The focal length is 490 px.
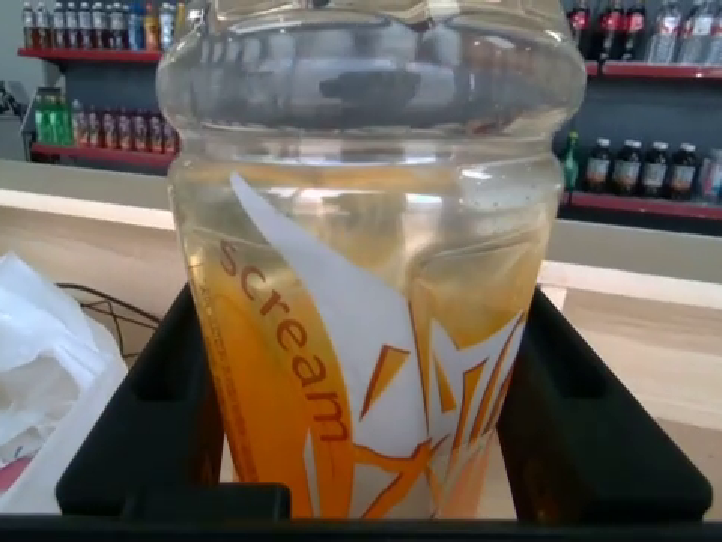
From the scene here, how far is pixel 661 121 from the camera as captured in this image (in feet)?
6.022

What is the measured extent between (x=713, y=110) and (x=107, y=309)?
2028mm

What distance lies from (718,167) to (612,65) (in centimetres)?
47.0

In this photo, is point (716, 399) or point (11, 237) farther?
point (11, 237)

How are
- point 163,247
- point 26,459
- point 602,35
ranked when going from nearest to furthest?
point 26,459 < point 163,247 < point 602,35

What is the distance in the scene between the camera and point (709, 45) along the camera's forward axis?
1.600 metres

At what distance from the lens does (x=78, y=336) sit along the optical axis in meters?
0.340

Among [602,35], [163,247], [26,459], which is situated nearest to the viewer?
[26,459]

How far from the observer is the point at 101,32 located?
1.961m

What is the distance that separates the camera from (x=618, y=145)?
189.7 centimetres

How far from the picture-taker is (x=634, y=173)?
1.738 meters

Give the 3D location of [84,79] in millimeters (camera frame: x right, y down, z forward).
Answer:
(-1290, -898, 2189)

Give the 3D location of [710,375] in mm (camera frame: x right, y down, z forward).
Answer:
(277, 83, 413)

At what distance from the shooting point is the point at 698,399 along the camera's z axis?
0.424m

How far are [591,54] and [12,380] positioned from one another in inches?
73.01

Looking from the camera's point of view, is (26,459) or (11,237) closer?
(26,459)

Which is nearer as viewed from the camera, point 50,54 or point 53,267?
point 53,267

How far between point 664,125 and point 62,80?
2539 millimetres

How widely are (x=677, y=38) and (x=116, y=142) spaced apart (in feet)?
6.935

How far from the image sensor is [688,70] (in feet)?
5.269

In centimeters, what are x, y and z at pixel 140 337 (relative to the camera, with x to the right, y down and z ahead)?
(-26.6, 8.2, 57.2)

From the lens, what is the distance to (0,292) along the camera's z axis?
0.333 m

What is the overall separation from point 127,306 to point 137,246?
90 millimetres
